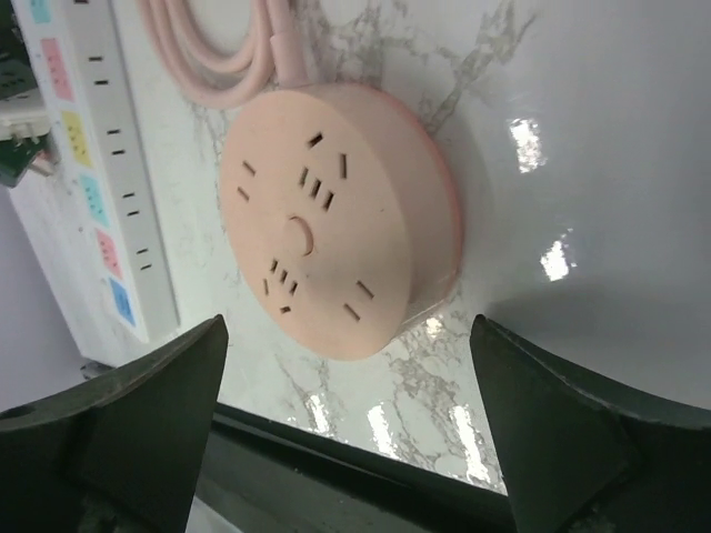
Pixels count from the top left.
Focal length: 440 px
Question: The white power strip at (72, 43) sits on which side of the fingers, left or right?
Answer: left

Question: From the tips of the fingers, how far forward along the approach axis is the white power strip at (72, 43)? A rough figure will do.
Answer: 17 centimetres

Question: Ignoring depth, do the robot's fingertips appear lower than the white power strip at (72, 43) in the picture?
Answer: yes

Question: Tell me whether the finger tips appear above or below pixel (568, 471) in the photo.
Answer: above

